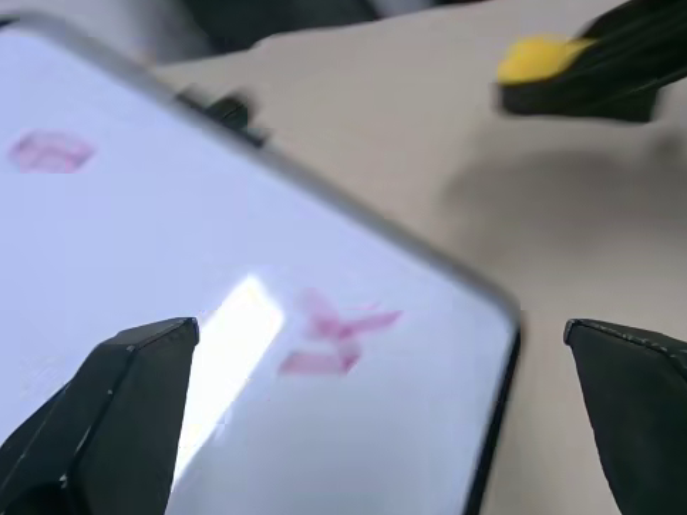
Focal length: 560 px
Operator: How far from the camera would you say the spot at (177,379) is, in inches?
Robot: 4 in
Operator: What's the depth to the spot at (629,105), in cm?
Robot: 23 cm
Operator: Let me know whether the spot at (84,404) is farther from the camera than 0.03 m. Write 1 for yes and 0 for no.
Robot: 1
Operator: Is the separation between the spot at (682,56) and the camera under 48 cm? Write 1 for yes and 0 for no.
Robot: 1
